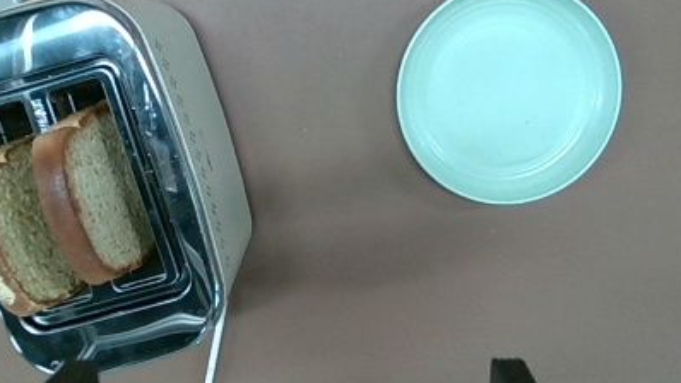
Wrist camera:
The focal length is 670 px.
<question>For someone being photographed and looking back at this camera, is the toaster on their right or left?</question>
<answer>right</answer>
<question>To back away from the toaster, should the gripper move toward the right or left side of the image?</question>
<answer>right</answer>
